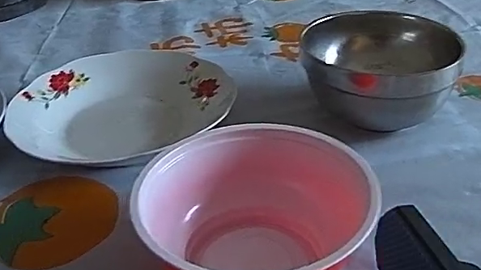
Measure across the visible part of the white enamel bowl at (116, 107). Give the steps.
Physical span ≈ 17.7 cm
Opposite edges: (4, 125), (235, 91)
Span in pixels = √((235 - 4)² + (125 - 91)²) = 233 px
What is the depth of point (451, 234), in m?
0.237
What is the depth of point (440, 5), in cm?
56.9
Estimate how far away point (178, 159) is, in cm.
26.3
